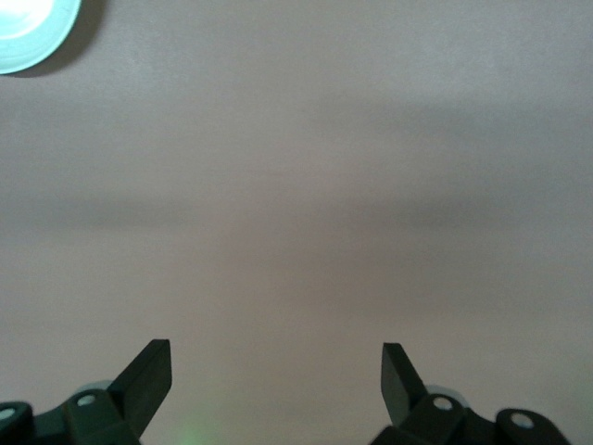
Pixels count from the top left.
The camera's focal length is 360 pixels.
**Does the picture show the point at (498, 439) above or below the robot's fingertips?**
below

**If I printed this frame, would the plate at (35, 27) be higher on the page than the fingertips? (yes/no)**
yes

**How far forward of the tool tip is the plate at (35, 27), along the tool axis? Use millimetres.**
170 mm

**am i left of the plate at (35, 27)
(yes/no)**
no

